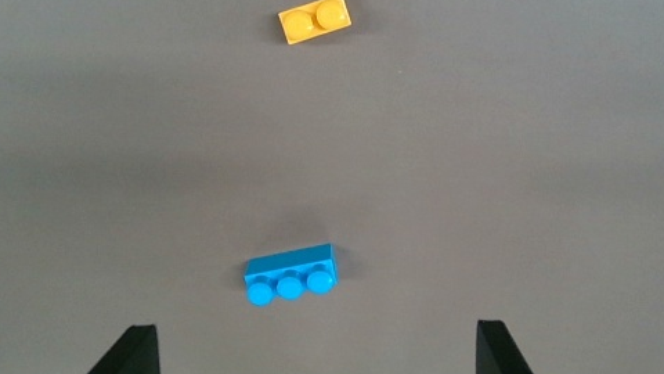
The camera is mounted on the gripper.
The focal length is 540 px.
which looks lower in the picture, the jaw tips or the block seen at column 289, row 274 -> the jaw tips
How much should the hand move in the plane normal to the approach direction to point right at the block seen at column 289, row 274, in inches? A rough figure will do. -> 2 inches left; 5 inches down
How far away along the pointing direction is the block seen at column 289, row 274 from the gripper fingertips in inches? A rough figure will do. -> 15 inches
